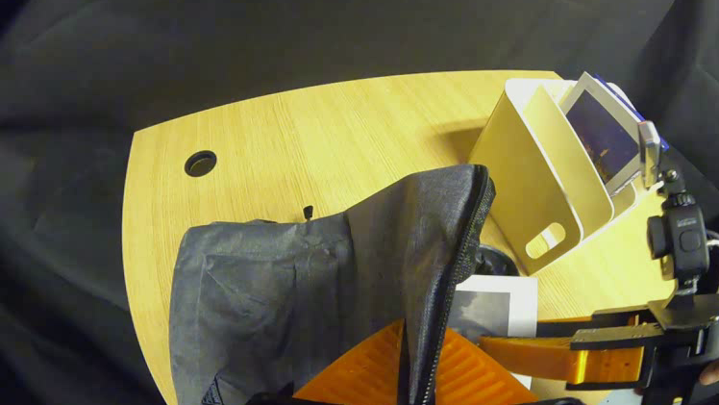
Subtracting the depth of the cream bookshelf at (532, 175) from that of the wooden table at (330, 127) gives 194 millimetres.
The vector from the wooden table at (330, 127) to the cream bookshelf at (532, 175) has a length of 353 millimetres.
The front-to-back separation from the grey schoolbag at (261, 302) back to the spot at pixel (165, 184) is 112 millimetres.
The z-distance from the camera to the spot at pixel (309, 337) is 316 millimetres.
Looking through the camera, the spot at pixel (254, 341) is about 305 millimetres away.
